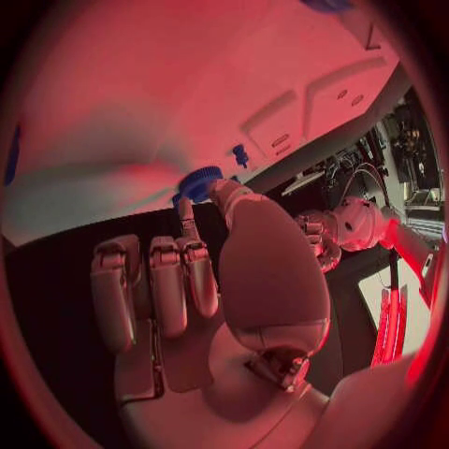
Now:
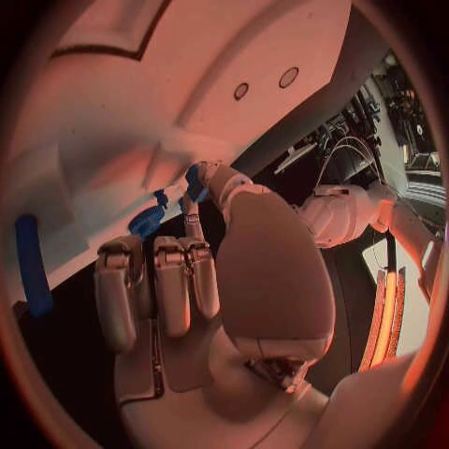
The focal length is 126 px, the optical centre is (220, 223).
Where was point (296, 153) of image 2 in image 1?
[303, 179]
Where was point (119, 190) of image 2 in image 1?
[236, 107]
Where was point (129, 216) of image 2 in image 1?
[197, 164]
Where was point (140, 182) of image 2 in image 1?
[248, 120]
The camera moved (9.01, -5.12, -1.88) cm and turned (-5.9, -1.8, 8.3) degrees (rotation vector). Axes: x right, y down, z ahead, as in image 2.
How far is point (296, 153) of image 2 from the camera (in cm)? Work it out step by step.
In image 1: (303, 179)
Lens distortion: too large to triangulate
Estimated depth ≈ 120.5 cm
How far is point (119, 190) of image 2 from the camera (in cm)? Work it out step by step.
In image 1: (236, 107)
Lens distortion: too large to triangulate
Estimated depth ≈ 8.6 cm
